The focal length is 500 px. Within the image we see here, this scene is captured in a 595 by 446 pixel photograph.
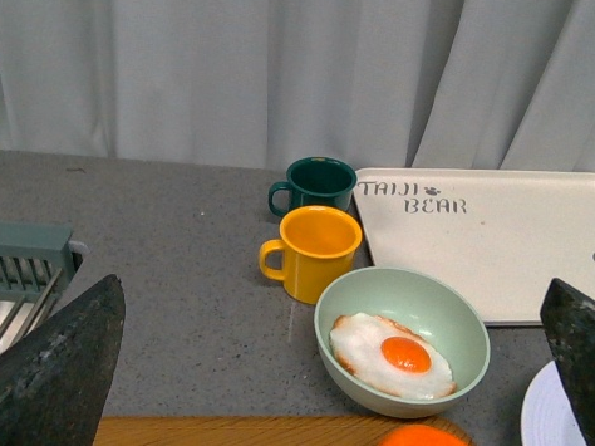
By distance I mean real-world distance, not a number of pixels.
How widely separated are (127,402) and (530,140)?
0.573 metres

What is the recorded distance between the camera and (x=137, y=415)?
0.376 m

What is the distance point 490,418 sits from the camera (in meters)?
0.401

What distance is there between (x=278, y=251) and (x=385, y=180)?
22.8 centimetres

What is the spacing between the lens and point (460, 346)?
41.3 centimetres

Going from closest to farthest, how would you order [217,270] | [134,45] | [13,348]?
[13,348]
[217,270]
[134,45]

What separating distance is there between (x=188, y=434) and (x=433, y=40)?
49.4cm

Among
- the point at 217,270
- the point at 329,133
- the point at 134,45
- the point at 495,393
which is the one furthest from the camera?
the point at 329,133

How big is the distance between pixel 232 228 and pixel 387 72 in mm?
262

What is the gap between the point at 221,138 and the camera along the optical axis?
26.07 inches

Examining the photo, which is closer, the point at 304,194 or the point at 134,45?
the point at 304,194

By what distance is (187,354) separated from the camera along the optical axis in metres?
0.426

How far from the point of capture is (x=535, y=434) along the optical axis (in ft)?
1.172

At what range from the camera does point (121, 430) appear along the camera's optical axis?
13.92 inches

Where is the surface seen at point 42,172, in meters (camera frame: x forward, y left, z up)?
(0.650, 0.339, 0.067)

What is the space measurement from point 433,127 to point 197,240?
33.0 centimetres

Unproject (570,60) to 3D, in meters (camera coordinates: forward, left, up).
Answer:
(0.585, -0.320, 0.190)

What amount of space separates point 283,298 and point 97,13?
1.328ft

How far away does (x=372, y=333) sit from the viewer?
1.393ft

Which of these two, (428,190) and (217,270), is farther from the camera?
(428,190)

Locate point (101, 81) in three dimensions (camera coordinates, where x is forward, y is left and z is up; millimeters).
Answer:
(633, 255, 184)

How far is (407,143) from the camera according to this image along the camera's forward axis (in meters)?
0.663
